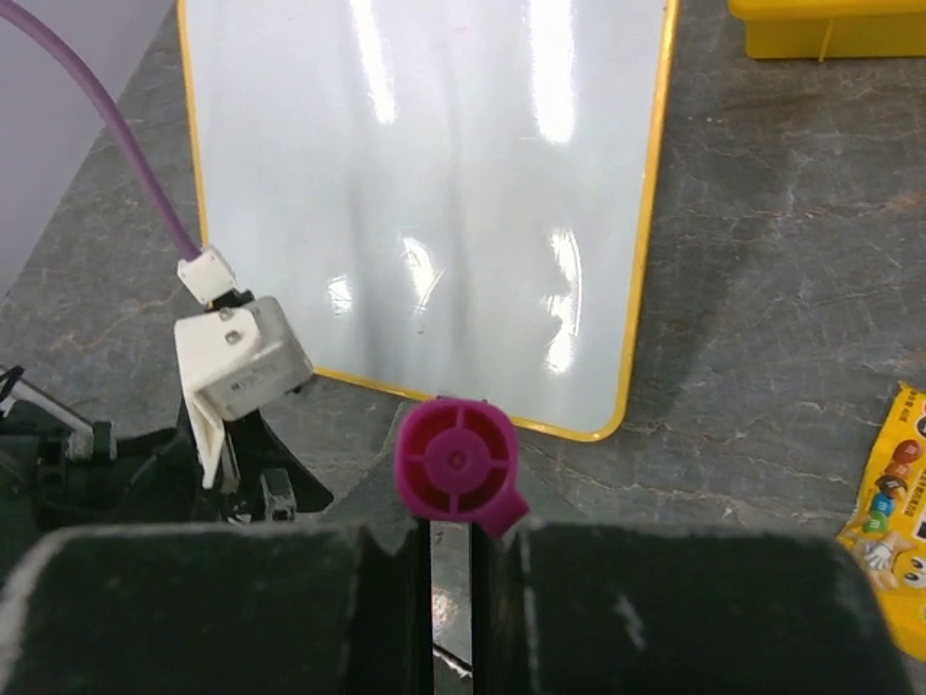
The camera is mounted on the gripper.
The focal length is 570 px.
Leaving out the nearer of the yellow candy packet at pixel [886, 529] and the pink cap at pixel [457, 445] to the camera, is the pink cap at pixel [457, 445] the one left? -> no
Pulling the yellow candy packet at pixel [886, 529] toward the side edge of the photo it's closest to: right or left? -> right
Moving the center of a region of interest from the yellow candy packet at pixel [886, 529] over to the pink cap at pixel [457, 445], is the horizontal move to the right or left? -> left
